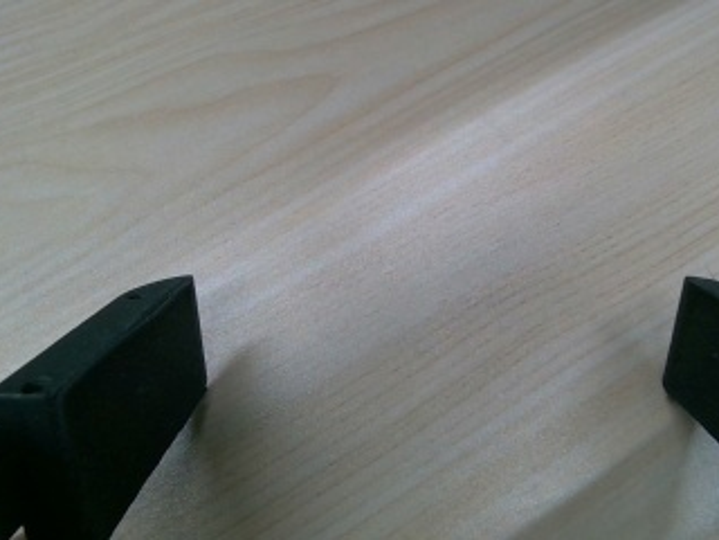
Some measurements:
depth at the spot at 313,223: 15.9 cm
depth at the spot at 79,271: 15.7 cm
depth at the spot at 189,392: 9.7 cm
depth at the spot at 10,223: 16.8 cm
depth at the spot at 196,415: 13.1 cm
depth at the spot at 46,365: 6.7 cm
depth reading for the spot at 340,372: 13.5 cm
